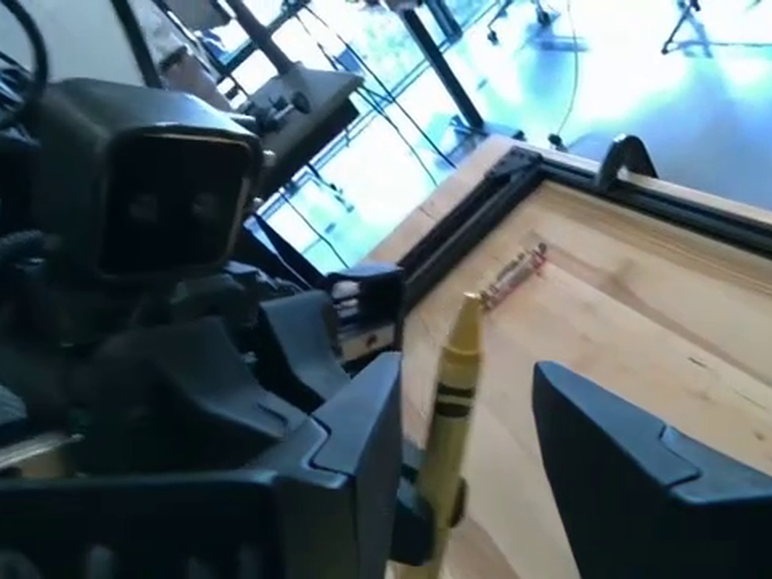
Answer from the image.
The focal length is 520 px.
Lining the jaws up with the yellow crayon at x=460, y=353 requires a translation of 0.5 centimeters to the left and 0.9 centimeters up.
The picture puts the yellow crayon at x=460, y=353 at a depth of 10.0 centimeters.
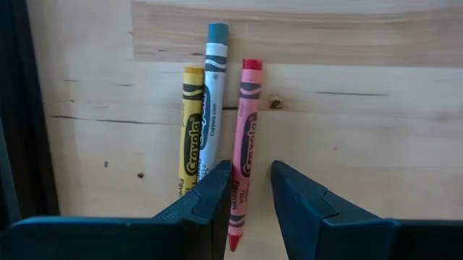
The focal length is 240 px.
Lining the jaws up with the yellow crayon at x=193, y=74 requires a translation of 2.7 centimeters to the left and 4.4 centimeters up.
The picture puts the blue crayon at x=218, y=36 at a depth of 9.3 centimeters.
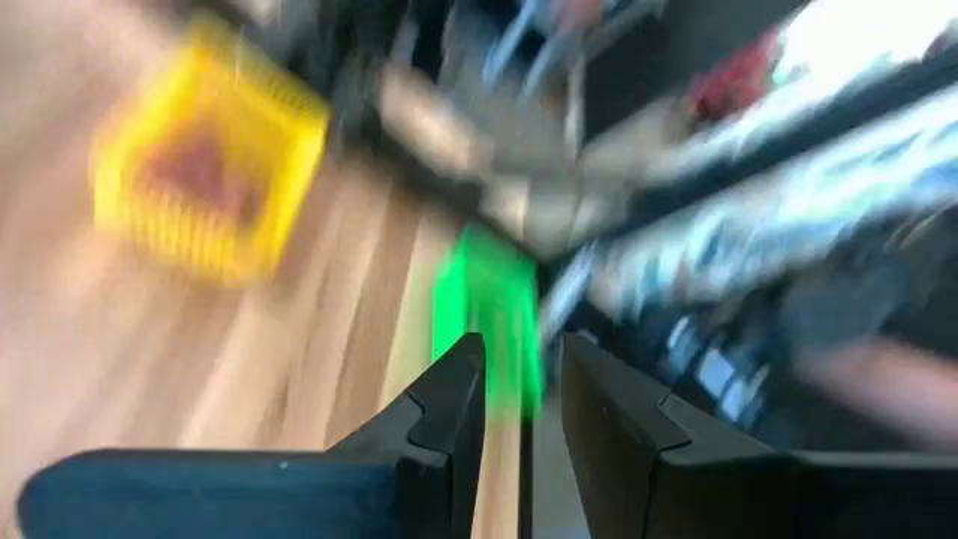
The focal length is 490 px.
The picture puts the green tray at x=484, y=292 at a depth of 53.4 centimeters.
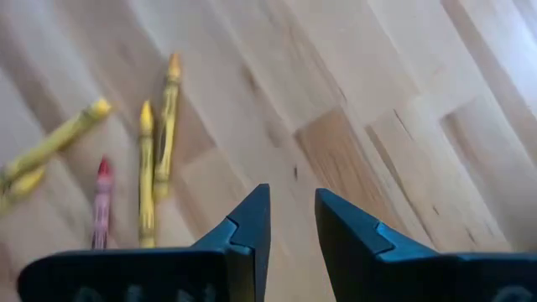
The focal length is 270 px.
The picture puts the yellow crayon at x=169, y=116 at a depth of 16.9 centimeters.
